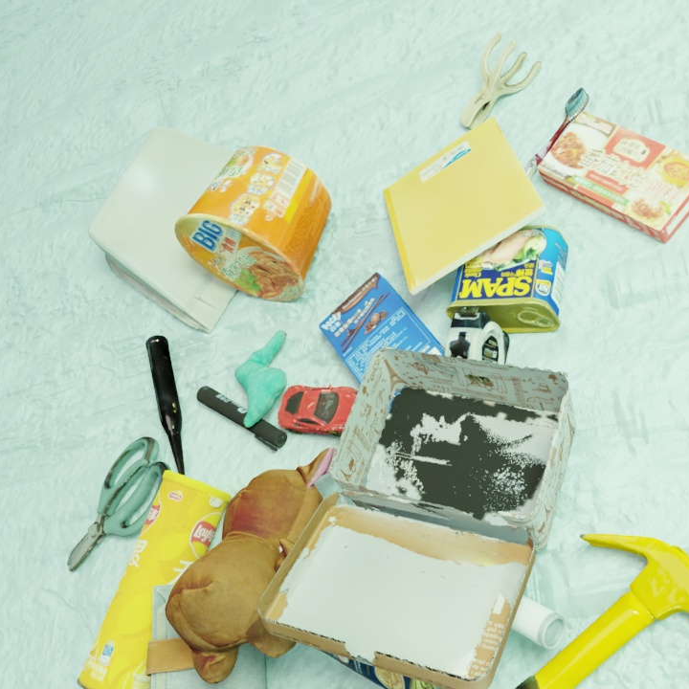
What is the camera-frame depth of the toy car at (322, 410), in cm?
86.4
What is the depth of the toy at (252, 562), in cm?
76.6
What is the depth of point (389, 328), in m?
0.847
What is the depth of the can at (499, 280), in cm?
80.9
